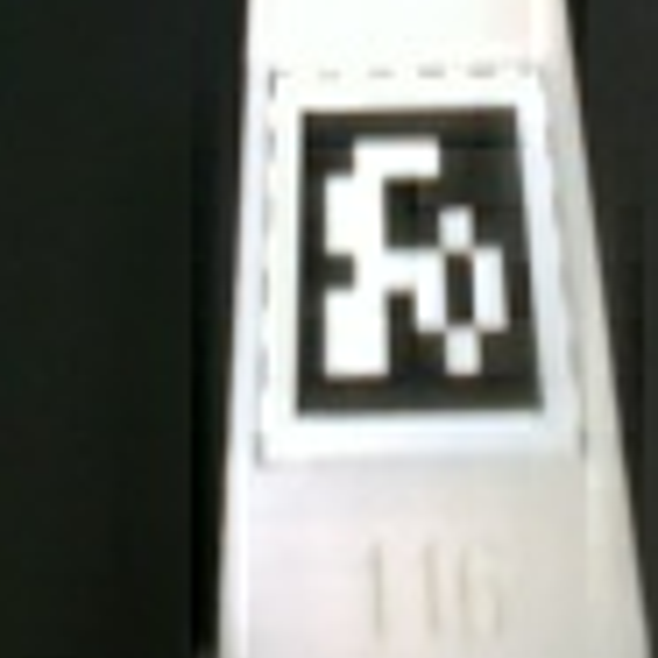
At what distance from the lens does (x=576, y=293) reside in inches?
3.08

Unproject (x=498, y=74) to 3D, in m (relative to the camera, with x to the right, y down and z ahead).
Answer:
(0.013, -0.011, 0.086)

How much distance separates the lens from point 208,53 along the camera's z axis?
150 mm

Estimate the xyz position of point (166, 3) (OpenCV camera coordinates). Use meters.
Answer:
(-0.023, -0.025, 0.155)

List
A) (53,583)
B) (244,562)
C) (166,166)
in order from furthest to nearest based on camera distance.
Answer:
(166,166) > (53,583) > (244,562)

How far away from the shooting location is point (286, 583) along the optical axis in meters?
0.072

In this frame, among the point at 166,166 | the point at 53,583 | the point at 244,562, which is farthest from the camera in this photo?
the point at 166,166

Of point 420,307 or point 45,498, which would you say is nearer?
point 420,307

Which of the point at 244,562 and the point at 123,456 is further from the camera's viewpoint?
the point at 123,456

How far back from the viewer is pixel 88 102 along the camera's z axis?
0.485 feet

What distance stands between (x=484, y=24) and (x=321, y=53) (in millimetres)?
13

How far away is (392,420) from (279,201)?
0.047 feet

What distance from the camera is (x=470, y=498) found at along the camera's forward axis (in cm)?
7.3

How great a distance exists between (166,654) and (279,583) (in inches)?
1.91

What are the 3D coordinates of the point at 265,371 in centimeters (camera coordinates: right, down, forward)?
(-0.4, 0.2, 7.7)

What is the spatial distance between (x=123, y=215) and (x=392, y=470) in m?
0.074

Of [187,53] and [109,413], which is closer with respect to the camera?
[109,413]

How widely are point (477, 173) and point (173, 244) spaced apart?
0.063 m

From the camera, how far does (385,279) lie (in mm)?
79

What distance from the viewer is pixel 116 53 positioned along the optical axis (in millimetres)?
151

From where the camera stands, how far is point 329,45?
0.289 feet

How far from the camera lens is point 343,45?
8.8cm
